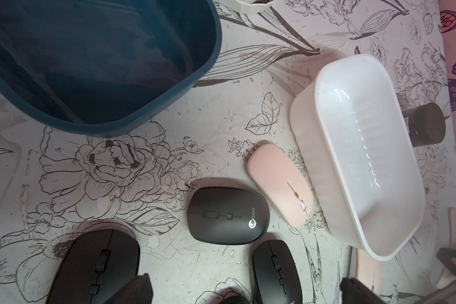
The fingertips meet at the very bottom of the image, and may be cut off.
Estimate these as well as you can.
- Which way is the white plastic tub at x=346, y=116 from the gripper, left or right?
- right
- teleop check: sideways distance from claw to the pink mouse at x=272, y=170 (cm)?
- 3.2 centimeters to the right
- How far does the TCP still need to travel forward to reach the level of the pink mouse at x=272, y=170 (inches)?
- 6.4 inches
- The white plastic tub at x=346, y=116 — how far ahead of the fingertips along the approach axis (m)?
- 0.280 meters
